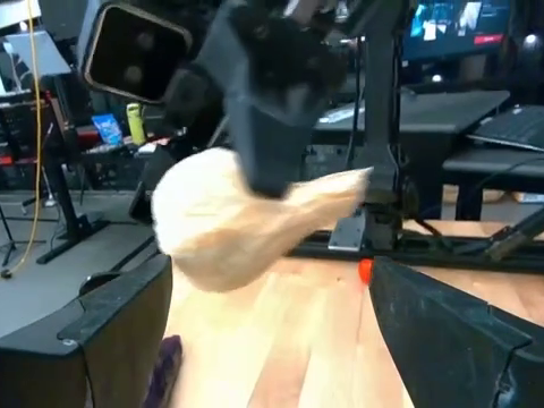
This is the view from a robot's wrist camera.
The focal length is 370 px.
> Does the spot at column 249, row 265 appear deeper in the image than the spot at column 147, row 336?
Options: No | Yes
Yes
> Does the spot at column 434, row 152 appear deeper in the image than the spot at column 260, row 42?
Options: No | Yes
Yes
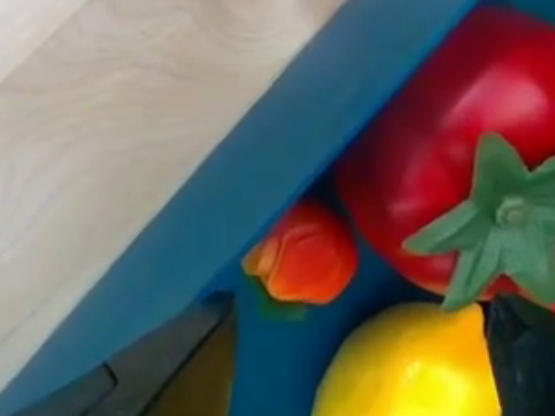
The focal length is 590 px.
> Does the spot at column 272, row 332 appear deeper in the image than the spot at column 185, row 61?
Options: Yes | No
Yes
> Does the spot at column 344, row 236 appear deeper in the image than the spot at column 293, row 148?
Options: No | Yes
Yes
